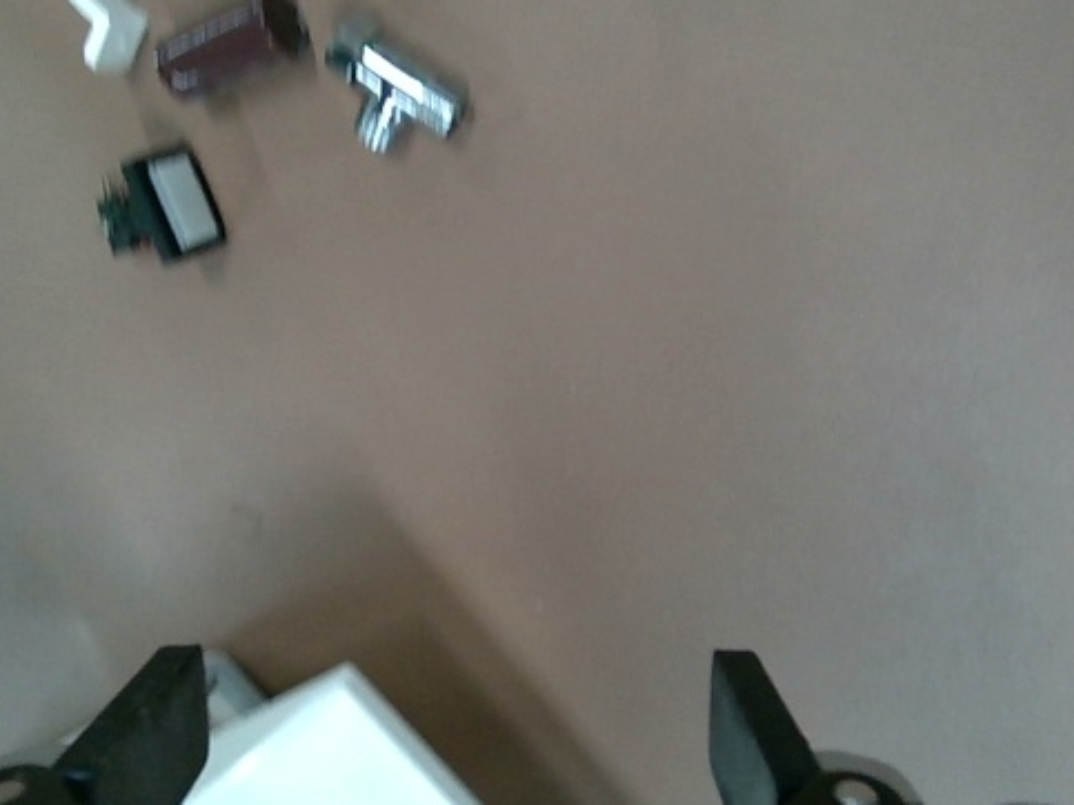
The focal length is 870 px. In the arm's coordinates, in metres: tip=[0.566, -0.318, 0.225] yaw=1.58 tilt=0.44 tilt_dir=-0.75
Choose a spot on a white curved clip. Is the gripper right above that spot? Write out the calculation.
White curved clip: at (116, 18)
Going straight down, the gripper lands at: (653, 315)
Offset right in the image ~ -0.238 m
Offset up in the image ~ 0.120 m
Image right, in the arm's axes = (cos(yaw), sin(yaw)) = (cos(1.58), sin(1.58)) = (-0.009, 1.000)
Image up, in the arm's axes = (-sin(yaw), cos(yaw)) = (-1.000, -0.009)
Move = offset right * image right + offset up * image up = -0.238 * (-0.009, 1.000) + 0.120 * (-1.000, -0.009) = (-0.118, -0.239) m
Goal = tip + move = (0.566, -0.318) + (-0.118, -0.239) = (0.448, -0.557) m
Distance to move = sqrt((-0.118)**2 + (-0.239)**2) = 0.267 m
Lined up (within 0.02 m)? 0.267 >= 0.02, so no
